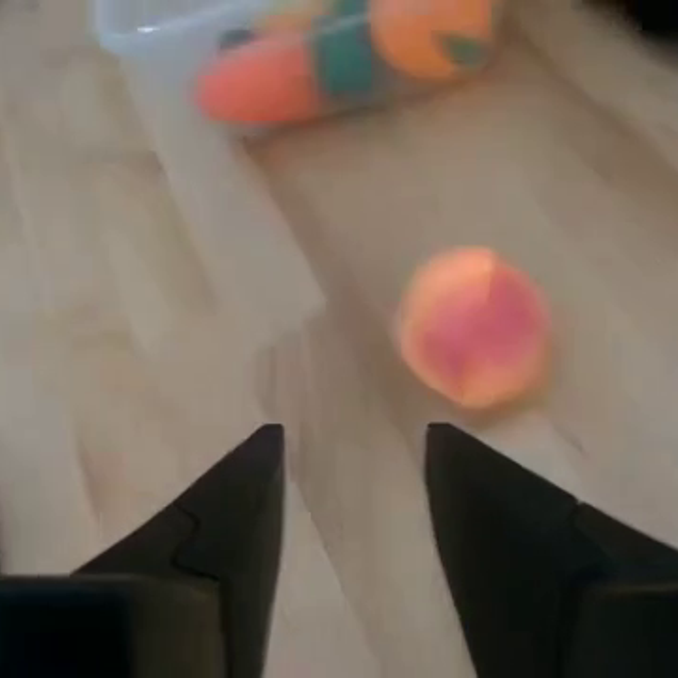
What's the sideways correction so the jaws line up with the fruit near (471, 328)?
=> Around 4.0 centimeters to the right.
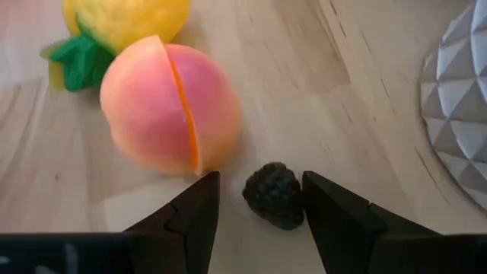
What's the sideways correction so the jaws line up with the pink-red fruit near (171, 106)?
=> Around 3.4 centimeters to the left.
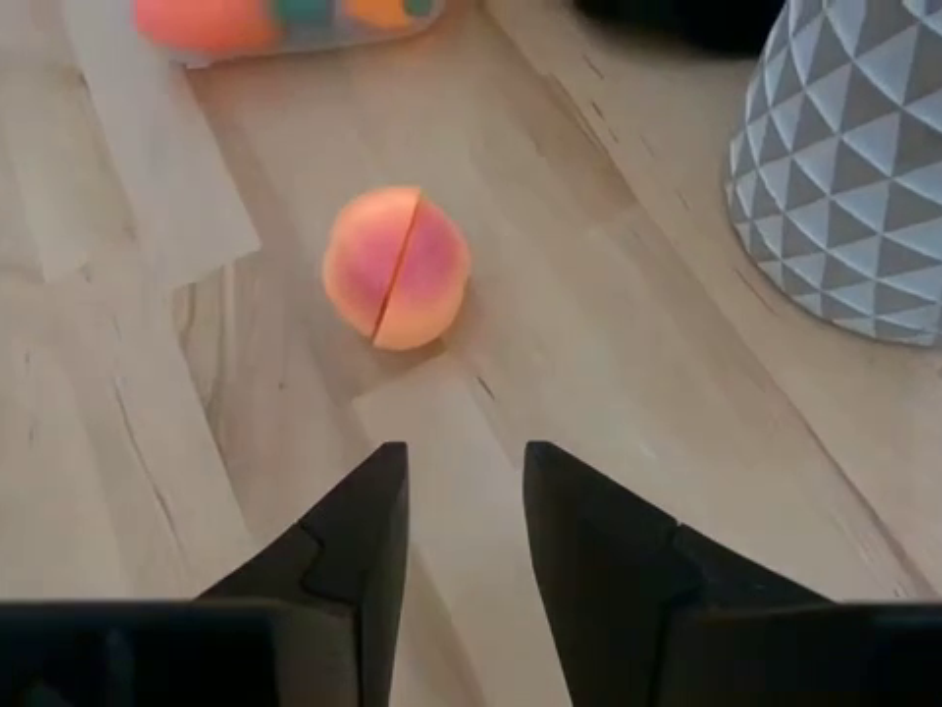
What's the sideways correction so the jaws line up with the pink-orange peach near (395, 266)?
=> Around 1.8 centimeters to the left.
